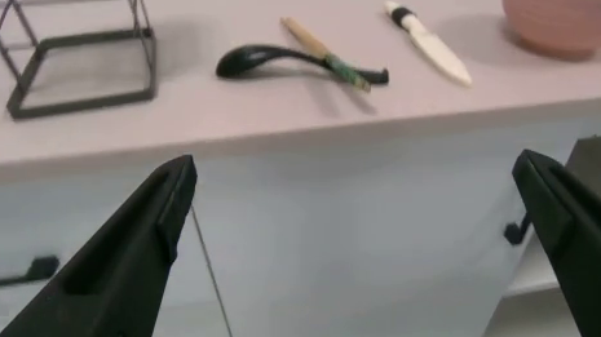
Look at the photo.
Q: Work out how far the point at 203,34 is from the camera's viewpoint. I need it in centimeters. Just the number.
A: 49.9
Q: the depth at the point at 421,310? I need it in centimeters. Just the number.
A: 55.9
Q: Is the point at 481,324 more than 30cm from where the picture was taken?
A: Yes
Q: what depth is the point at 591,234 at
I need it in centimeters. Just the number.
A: 8.9
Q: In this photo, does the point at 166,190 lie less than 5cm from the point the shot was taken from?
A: No
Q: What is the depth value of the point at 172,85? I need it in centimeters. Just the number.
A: 40.5
